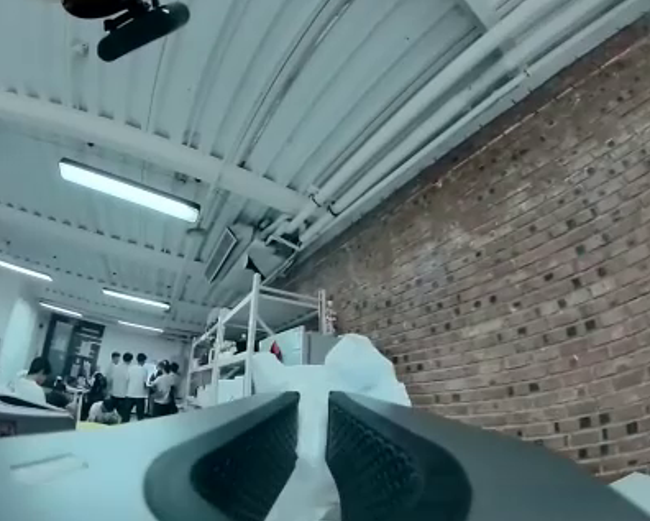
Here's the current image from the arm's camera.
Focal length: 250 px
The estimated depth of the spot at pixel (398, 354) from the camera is one hundred thirty centimetres.
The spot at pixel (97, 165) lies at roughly one hundred sixty-three centimetres from the camera.
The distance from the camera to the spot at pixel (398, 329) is one hundred thirty-five centimetres.
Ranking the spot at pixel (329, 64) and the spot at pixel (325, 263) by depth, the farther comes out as the spot at pixel (325, 263).
